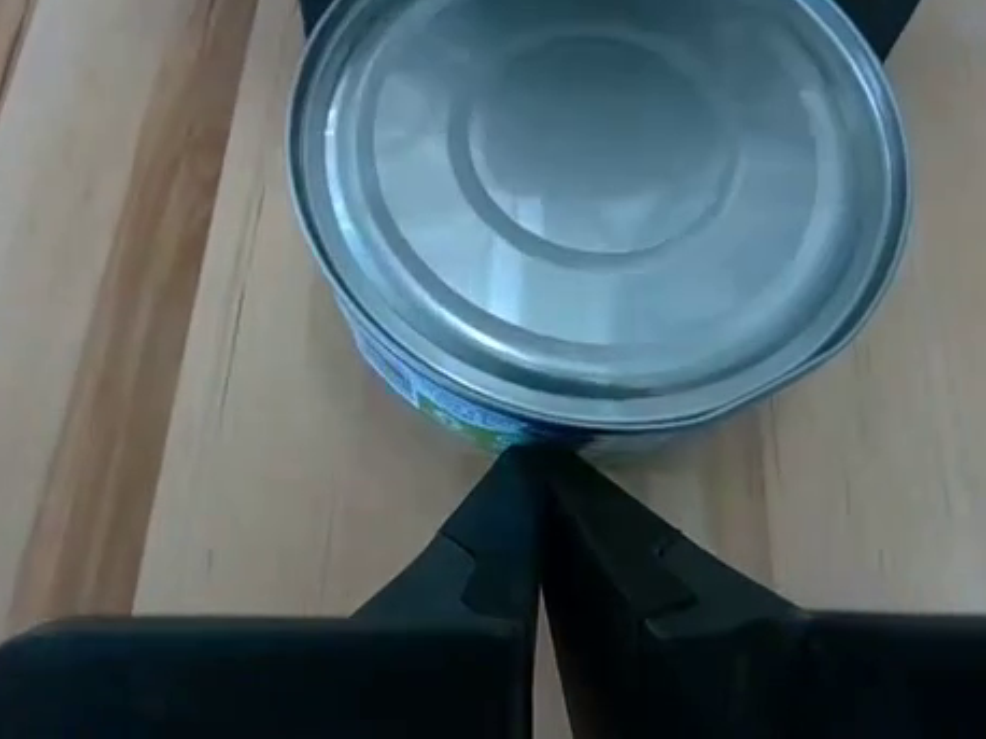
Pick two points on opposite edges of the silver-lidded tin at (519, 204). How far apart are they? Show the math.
True size ≈ 7.9 cm
Endpoints: (298, 204), (907, 204)
Apparent size = 907 − 298 = 609 px
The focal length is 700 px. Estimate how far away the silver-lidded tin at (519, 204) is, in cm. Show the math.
Depth = focal length × true size ÷ apparent size = 700 × 7.9 ÷ 609 = 9.1 cm
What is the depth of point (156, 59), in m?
0.144
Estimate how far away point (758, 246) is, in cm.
9.0
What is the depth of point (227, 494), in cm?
11.4
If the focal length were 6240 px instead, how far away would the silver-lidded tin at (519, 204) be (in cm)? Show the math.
Depth = focal length × true size ÷ apparent size = 6240 × 7.9 ÷ 609 = 80.9 cm
